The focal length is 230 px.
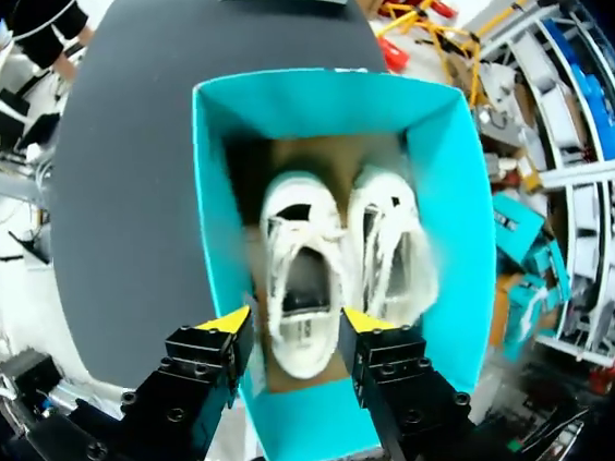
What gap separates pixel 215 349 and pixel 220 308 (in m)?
0.08

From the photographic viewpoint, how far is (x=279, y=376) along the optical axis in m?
0.29

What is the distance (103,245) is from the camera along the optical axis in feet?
0.83

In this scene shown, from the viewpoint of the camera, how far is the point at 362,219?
0.28 metres

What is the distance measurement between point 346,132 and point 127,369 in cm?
53.6

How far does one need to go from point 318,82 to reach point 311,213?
13.2cm

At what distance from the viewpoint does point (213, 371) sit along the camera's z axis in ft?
0.22

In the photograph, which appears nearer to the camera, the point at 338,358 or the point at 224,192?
the point at 224,192

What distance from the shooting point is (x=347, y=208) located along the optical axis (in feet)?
1.03

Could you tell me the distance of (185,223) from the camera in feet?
0.93

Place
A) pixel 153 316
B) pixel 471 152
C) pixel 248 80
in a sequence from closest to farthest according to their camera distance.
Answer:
pixel 248 80
pixel 471 152
pixel 153 316

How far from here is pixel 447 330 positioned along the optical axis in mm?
259

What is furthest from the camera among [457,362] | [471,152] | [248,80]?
[457,362]

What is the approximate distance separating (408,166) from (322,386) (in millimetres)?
366

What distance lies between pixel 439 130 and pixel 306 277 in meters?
0.25

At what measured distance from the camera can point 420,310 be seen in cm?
24.7

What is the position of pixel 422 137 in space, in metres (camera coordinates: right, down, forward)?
(0.162, -0.129, 0.277)

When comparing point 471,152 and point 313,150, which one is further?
point 313,150

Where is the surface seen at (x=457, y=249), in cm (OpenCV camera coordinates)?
(18.9, 2.4, 24.6)

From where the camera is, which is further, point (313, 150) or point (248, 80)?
point (313, 150)

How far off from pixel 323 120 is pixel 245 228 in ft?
0.55

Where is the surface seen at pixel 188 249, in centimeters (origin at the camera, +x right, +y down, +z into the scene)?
(-16.1, 2.5, 28.2)

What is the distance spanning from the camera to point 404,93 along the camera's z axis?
19.9 centimetres
